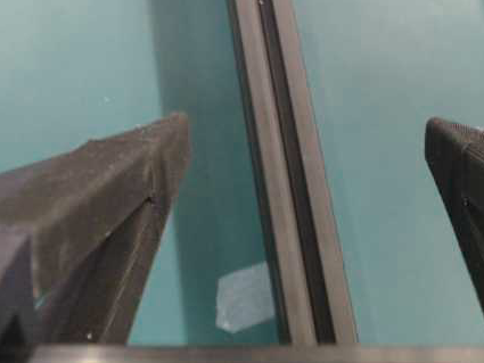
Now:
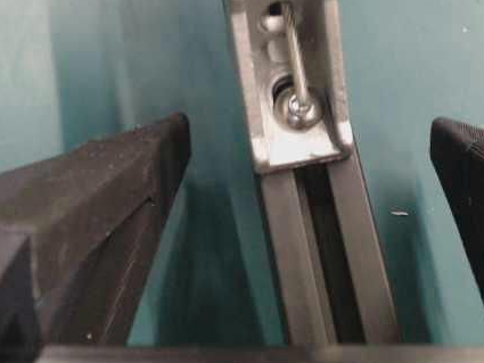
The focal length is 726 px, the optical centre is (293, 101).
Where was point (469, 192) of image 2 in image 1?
on the gripper
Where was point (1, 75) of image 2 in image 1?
out of view
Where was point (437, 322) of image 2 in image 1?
[312, 30]
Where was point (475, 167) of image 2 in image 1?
on the gripper
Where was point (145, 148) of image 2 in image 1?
on the gripper
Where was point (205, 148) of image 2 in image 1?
out of view
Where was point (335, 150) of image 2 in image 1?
out of view
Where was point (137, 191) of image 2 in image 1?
on the gripper
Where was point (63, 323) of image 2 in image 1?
on the gripper
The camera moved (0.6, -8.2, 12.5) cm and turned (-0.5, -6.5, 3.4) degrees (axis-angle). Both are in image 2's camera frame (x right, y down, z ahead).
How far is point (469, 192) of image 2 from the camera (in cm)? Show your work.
Match in image 1: it moves with the camera, so can't triangulate
Depth ≈ 13.7 cm
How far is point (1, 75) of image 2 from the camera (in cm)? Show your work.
Match in image 1: out of view, so can't triangulate
Depth ≈ 18.2 cm
